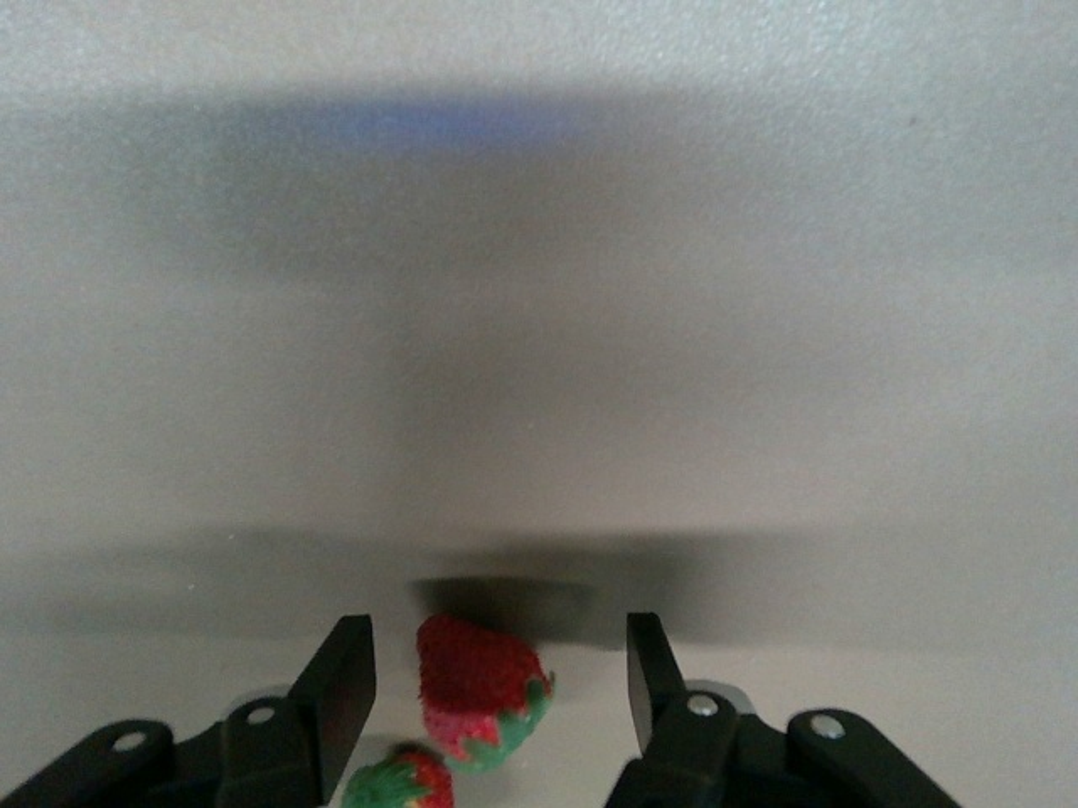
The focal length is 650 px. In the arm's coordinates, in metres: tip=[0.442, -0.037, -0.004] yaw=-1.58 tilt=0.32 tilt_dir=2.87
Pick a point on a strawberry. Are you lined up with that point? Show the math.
Strawberry: at (484, 685)
Going straight down, the gripper lands at: (500, 643)
Offset right in the image: about -0.002 m
Offset up in the image: about 0.002 m
Image right, in the arm's axes = (cos(yaw), sin(yaw)) = (cos(-1.58), sin(-1.58)) = (-0.009, -1.000)
Image up, in the arm's axes = (-sin(yaw), cos(yaw)) = (1.000, -0.009)
Move = offset right * image right + offset up * image up = -0.002 * (-0.009, -1.000) + 0.002 * (1.000, -0.009) = (0.002, 0.002) m
Goal = tip + move = (0.442, -0.037) + (0.002, 0.002) = (0.444, -0.035) m
Distance to move = sqrt(0.002^2 + 0.002^2) = 0.003 m
Lined up (within 0.02 m)? 0.003 < 0.02, so yes
